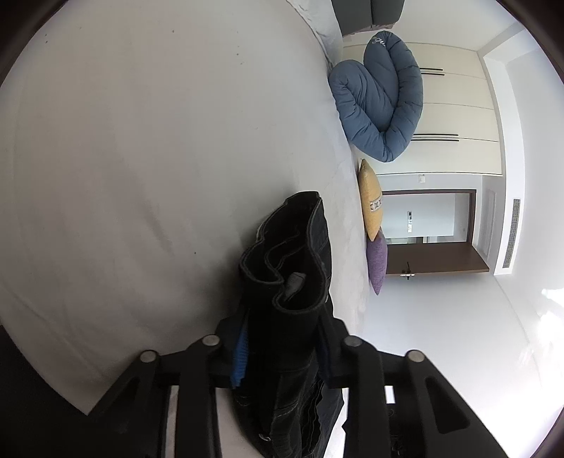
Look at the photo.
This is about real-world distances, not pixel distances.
distance between the point at (431, 180) and the point at (437, 263)	1.22 meters
the point at (351, 223) or the point at (347, 383) nearer camera	the point at (347, 383)
larger camera distance the point at (443, 358) or the point at (139, 245)	the point at (443, 358)
distance from the point at (407, 262) to the point at (347, 383)	2.99 meters
est. distance the point at (139, 245) to the point at (351, 223)	0.66 meters
camera range to the point at (431, 180)	2.56 meters
